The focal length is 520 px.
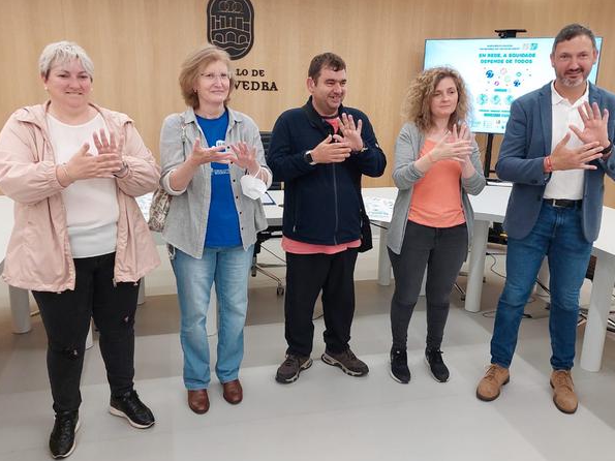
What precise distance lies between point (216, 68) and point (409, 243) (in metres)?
1.19

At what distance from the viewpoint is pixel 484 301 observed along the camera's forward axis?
3.87 meters

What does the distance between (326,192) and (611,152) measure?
121 centimetres

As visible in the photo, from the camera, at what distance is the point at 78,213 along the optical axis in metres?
1.90

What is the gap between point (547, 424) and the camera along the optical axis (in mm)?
2418

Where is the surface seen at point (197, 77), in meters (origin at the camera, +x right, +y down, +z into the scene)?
(-0.44, -0.62, 2.06)

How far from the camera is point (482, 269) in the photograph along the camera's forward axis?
3672 millimetres

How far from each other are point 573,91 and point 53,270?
225 cm

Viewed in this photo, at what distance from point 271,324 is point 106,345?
1.38 metres

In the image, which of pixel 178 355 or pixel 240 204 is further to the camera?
pixel 178 355

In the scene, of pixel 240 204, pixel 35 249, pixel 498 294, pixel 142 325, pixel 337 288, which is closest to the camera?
pixel 35 249

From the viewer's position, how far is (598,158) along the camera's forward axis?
2.18 m

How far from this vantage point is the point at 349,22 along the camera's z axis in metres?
5.28

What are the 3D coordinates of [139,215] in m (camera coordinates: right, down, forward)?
(-0.66, -0.06, 2.04)

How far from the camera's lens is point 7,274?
1.87 m

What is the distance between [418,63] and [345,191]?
374 centimetres

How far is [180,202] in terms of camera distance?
216 centimetres

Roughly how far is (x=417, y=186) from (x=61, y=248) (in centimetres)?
154

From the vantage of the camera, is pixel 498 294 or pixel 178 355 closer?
pixel 178 355

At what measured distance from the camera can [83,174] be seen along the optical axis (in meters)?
1.74

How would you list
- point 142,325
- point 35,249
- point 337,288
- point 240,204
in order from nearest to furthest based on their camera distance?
point 35,249 → point 240,204 → point 337,288 → point 142,325

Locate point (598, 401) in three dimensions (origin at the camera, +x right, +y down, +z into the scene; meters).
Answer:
(1.46, 0.86, 2.61)

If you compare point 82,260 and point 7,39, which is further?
point 7,39
